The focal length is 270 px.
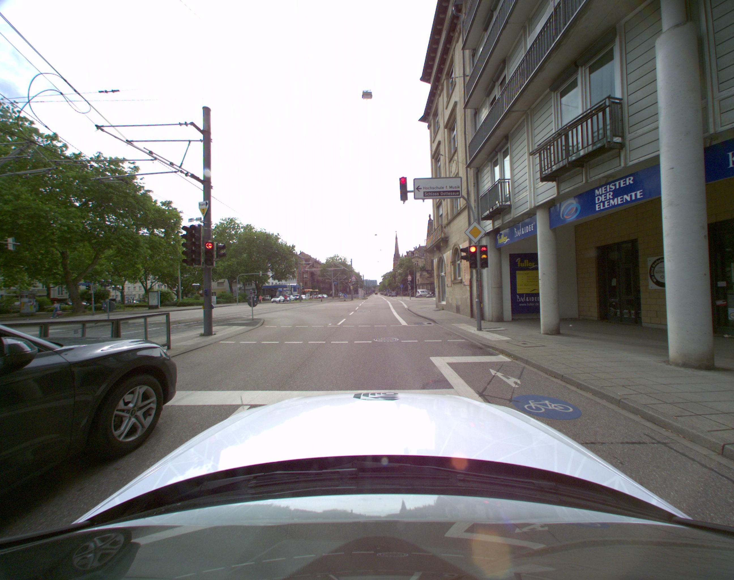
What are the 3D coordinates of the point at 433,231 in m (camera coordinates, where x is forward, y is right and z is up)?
(19.93, 4.43, 4.06)

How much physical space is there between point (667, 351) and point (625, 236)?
22.3ft

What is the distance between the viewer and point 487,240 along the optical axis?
12.3 metres

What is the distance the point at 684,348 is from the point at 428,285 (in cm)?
6823

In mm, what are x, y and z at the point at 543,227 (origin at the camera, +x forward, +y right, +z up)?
(8430, 5268, 1843)

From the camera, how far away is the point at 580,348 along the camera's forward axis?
6.19 m

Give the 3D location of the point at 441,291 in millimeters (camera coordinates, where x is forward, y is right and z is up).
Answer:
(21020, 5298, -230)

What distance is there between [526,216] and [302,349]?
9.34 meters

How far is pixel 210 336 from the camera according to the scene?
9415 mm

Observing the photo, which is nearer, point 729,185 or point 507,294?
point 729,185

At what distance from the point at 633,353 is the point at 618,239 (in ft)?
21.4

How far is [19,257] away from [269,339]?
42686 millimetres

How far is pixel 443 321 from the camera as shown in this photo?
13.0 meters

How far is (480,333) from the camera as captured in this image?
9.21m

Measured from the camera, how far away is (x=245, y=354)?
21.9 ft

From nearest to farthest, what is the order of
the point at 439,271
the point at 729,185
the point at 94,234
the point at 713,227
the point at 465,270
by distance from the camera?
the point at 729,185 → the point at 713,227 → the point at 465,270 → the point at 439,271 → the point at 94,234

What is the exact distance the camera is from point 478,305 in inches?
500

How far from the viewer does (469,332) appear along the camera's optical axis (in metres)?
9.56

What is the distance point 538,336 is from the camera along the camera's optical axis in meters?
7.99

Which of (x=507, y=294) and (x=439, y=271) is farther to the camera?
(x=439, y=271)

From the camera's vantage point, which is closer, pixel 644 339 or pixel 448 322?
pixel 644 339

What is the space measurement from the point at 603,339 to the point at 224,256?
11.9 m

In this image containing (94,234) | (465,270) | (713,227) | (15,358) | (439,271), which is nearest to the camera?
(15,358)
